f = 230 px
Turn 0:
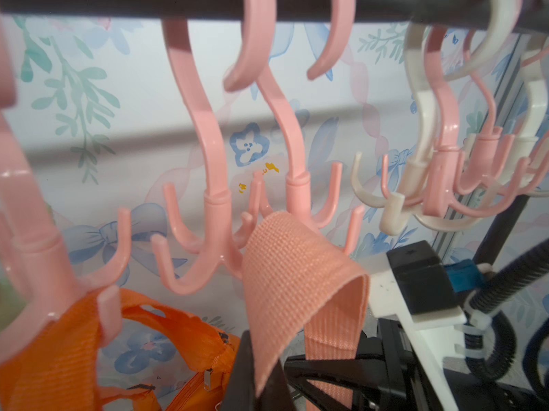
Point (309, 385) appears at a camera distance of 193 mm.
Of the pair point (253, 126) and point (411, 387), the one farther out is point (253, 126).
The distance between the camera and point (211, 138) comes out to 88 mm.
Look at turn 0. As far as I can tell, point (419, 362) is 164 mm from the camera.
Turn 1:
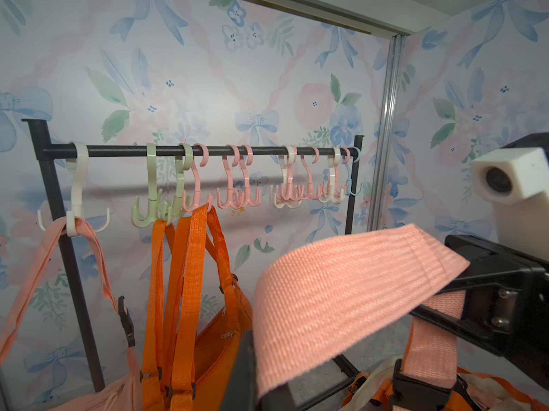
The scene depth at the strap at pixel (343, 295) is 85 mm.
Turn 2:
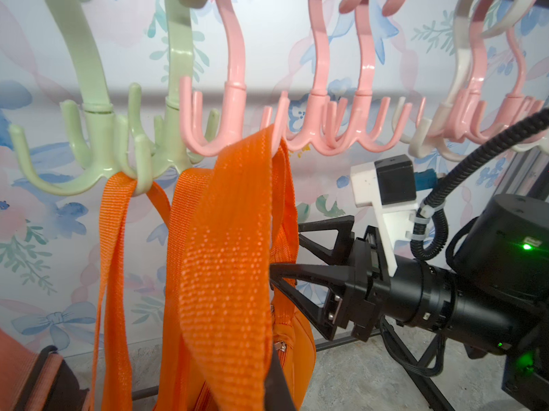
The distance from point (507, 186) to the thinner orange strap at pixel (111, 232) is 867 mm.
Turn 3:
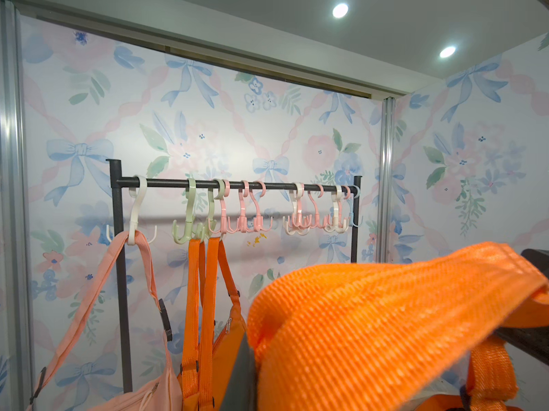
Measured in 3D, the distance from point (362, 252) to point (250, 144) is 640 mm.
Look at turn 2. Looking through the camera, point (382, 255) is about 229 mm away.
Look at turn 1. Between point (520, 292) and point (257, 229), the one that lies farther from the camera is point (257, 229).
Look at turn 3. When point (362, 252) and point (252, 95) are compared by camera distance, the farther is point (362, 252).
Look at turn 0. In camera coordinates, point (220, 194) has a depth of 97 mm.
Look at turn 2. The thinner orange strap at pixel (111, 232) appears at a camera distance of 123 mm.
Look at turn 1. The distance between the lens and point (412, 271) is 106 mm.
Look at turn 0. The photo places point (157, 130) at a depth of 280 mm.
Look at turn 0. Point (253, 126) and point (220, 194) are 264 mm apart.
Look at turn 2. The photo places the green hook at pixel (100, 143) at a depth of 129 mm.
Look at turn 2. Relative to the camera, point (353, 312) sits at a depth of 203 mm.
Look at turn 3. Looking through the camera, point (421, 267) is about 99 mm away.
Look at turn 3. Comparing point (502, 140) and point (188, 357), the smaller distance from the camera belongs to point (188, 357).
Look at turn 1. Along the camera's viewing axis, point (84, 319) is 350 mm out.
